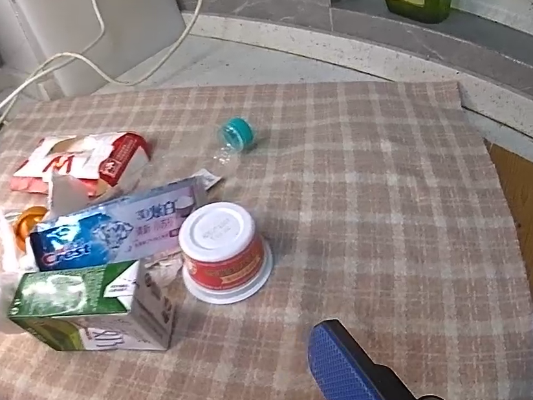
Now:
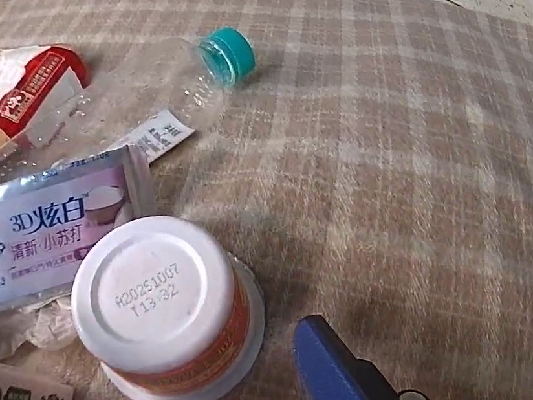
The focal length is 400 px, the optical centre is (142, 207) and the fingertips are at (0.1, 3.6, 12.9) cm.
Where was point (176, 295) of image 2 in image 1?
[230, 230]
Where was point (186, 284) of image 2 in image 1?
[234, 225]
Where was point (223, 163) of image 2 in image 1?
[240, 192]
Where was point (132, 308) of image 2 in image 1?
[211, 237]
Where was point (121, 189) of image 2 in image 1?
[192, 198]
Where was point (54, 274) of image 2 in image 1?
[159, 244]
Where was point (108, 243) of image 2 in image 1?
[194, 215]
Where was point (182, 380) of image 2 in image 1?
[235, 271]
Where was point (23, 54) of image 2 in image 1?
[107, 137]
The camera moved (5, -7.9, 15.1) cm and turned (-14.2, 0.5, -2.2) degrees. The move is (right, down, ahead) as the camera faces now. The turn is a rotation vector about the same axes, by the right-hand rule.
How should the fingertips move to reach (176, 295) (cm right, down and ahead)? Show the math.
In image 1: (230, 230)
Lens distortion: small
With the camera's turn undone = (230, 230) rotated by (14.2, -0.5, 2.2) degrees = (229, 133)
Parallax in y = 133 - 295 = -162 px
Pixels from centre = 133 - 207 = -74 px
Depth = (focal length * move down - pixels from centre * move ahead) / parallax = (400 * (-7.9) - (-74) * 15.1) / (-162) = (-3160 - (-1117.4)) / (-162) = -2042.6 / (-162) = 12.6 cm
Right of the camera = (x - centre x) * depth / focal length = (176 - 142) * 12.6 / 400 = 1.1 cm
Down from the camera = (y - centre y) * depth / focal length = (295 - 207) * 12.6 / 400 = 2.8 cm
From the fingertips = (right, down, depth) - fingertips = (1.1, 2.8, 12.6) - (0.1, 3.6, 12.9) = (1.0, -0.8, -0.3) cm
Would closing now pinch that exact spot? yes
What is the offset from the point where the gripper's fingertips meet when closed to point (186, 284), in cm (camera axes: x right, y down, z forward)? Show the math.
In image 1: (234, 225)
Lens distortion: small
With the camera's turn undone = (234, 225) rotated by (14.2, -0.5, 2.2) degrees = (233, 128)
Parallax in y = 128 - 284 = -156 px
Pixels from centre = 128 - 207 = -79 px
Depth = (focal length * move down - pixels from centre * move ahead) / parallax = (400 * (-7.9) - (-79) * 15.1) / (-156) = (-3160 - (-1192.9)) / (-156) = -1967.1 / (-156) = 12.6 cm
Right of the camera = (x - centre x) * depth / focal length = (186 - 142) * 12.6 / 400 = 1.4 cm
Down from the camera = (y - centre y) * depth / focal length = (284 - 207) * 12.6 / 400 = 2.4 cm
From the fingertips = (right, down, depth) - fingertips = (1.4, 2.4, 12.6) - (0.1, 3.6, 12.9) = (1.3, -1.2, -0.3) cm
Would closing now pinch that exact spot? maybe
